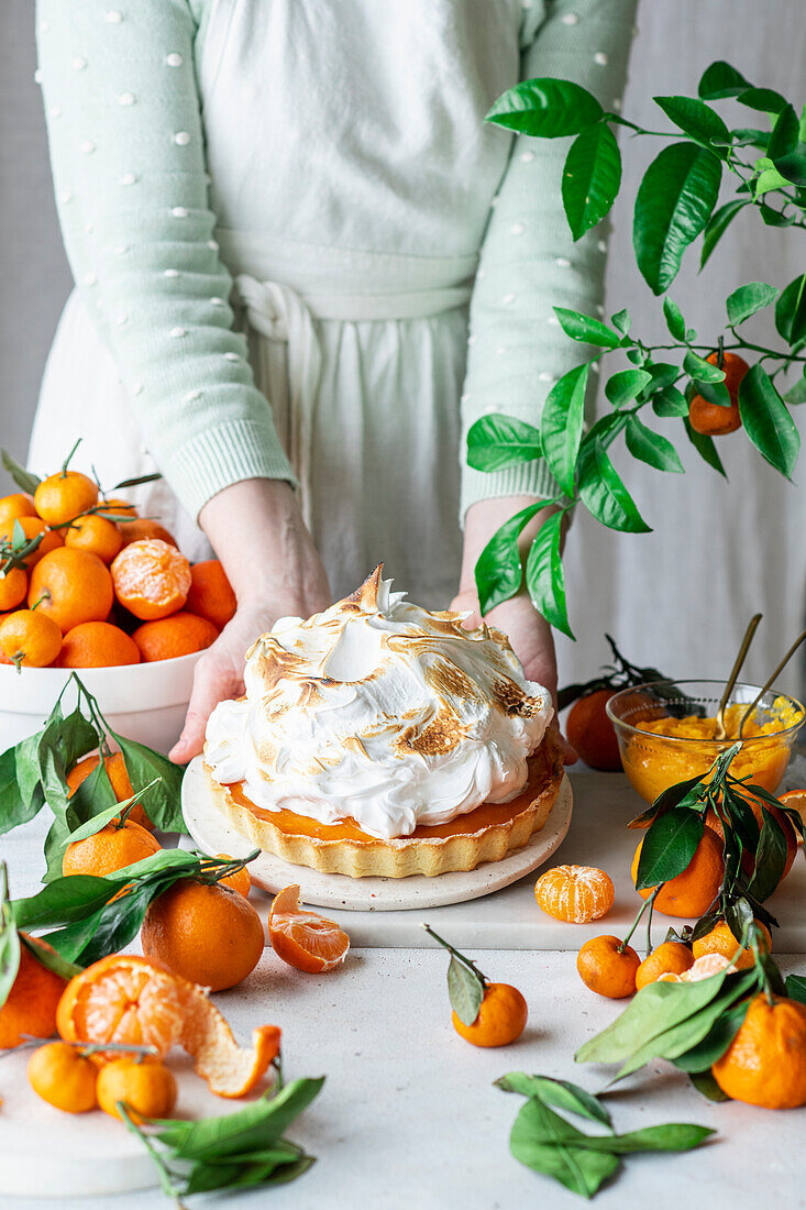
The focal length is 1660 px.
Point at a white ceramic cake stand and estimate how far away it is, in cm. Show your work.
Location: (367, 887)
Edges: (196, 844), (530, 872)
Apparent size = sqrt((530 - 196)**2 + (872 - 844)**2) = 335 px
True size ~ 22.9 cm
Depth = focal length * true size / apparent size = 1660 * 22.9 / 335 = 113.5 cm
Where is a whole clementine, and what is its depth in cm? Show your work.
Location: (203, 933)
Edges: (146, 912), (261, 954)
Apparent size = sqrt((261 - 146)**2 + (954 - 912)**2) = 122 px
True size ~ 7.3 cm
Depth = focal length * true size / apparent size = 1660 * 7.3 / 122 = 99.3 cm
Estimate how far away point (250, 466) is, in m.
1.42
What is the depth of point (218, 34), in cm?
146.6
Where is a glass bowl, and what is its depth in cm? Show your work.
Location: (686, 734)
Edges: (616, 734), (797, 730)
Apparent size = sqrt((797 - 616)**2 + (734 - 730)**2) = 181 px
True size ~ 13.6 cm
Depth = focal length * true size / apparent size = 1660 * 13.6 / 181 = 124.7 cm
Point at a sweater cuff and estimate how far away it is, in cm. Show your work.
Location: (225, 461)
Edges: (168, 481), (278, 444)
Apparent size = sqrt((278 - 168)**2 + (481 - 444)**2) = 116 px
True size ~ 10.0 cm
Depth = focal length * true size / apparent size = 1660 * 10.0 / 116 = 143.1 cm
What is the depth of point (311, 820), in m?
1.14
